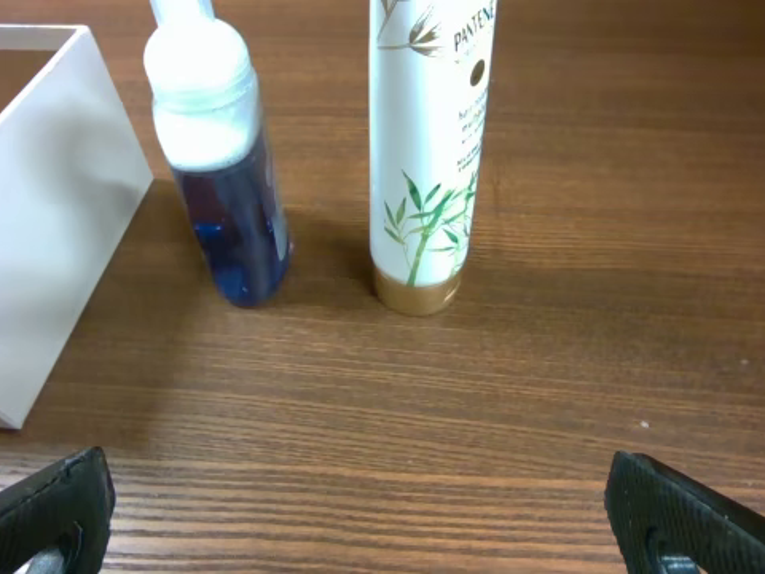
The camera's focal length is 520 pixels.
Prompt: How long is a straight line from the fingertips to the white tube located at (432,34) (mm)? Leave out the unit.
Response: 136

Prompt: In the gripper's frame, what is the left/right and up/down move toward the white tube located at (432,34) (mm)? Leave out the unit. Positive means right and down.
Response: (18, -76)

